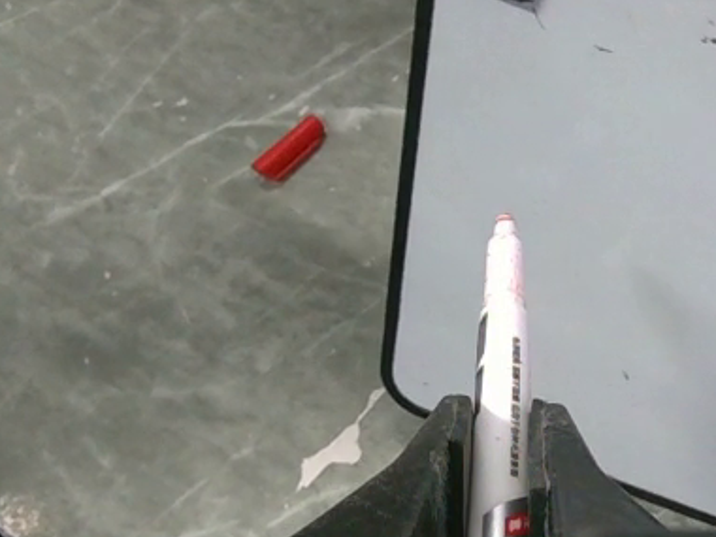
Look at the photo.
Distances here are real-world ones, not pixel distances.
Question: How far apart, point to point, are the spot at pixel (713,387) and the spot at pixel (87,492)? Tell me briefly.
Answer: I'd say 29.0 cm.

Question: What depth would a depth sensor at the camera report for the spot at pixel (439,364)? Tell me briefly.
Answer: The depth is 33.7 cm.

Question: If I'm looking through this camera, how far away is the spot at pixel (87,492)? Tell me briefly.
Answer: Roughly 40.9 cm from the viewpoint.

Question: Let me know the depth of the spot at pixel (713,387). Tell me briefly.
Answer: Close to 28.2 cm.

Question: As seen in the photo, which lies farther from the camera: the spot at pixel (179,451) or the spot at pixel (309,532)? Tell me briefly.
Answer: The spot at pixel (179,451) is farther.

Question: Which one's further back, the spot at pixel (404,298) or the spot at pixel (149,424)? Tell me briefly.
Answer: My answer is the spot at pixel (149,424).

